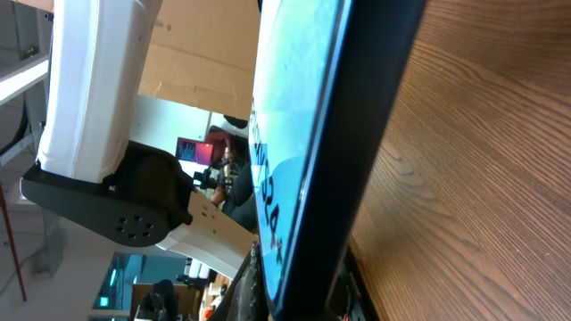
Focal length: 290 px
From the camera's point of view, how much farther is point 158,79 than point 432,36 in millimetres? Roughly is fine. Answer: by 411 millimeters
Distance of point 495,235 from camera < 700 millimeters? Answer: Yes
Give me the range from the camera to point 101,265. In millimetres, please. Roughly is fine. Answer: Maybe 4180 millimeters.
